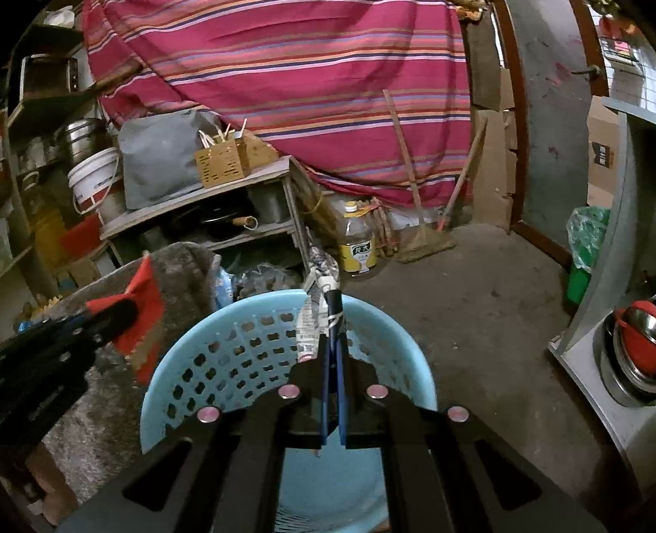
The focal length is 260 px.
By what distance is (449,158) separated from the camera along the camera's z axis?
1.21 m

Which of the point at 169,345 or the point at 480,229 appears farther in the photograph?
the point at 480,229

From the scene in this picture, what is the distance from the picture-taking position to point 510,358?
2.169 feet

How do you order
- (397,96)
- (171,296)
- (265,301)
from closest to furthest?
(265,301) → (171,296) → (397,96)

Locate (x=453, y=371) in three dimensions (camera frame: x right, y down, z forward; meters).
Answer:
(0.386, 0.322, 0.690)

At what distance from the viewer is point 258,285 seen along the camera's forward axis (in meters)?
1.03

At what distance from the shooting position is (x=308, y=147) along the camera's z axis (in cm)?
108.5

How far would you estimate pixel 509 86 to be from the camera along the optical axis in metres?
0.85

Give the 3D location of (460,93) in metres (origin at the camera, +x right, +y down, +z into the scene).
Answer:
(0.690, -0.919, 1.018)

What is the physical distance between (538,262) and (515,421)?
0.88 m

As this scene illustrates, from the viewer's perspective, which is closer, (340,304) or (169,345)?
(340,304)

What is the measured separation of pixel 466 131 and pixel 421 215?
56.8 cm

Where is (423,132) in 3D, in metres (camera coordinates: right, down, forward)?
(0.477, -0.675, 1.123)

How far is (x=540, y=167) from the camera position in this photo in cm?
91.1

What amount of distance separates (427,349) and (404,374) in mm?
665

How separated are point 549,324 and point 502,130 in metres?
1.04

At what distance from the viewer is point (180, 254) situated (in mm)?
470

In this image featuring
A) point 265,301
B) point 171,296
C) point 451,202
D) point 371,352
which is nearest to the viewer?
point 371,352

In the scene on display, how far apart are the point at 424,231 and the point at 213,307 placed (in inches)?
42.20

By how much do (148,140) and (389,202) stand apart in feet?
3.74

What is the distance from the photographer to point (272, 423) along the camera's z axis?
6.3cm

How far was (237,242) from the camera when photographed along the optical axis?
2.890 feet

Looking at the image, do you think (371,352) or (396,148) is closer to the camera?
(371,352)
